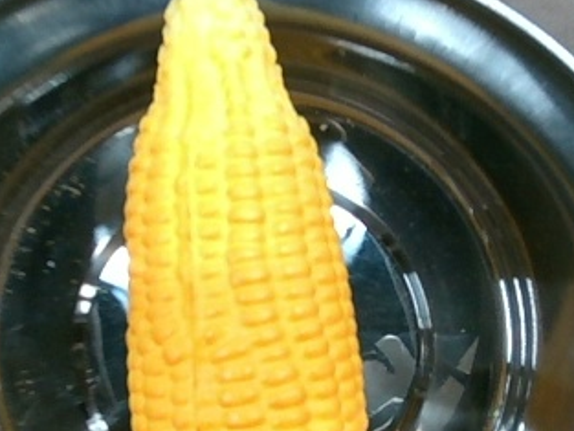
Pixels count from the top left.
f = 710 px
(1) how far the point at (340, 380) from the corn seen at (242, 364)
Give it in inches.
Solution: 0.7 inches
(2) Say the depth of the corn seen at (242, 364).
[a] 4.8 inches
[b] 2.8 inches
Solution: a
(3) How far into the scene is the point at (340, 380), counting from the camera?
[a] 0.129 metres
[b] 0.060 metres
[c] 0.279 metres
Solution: a
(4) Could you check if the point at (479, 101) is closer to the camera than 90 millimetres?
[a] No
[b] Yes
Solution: a
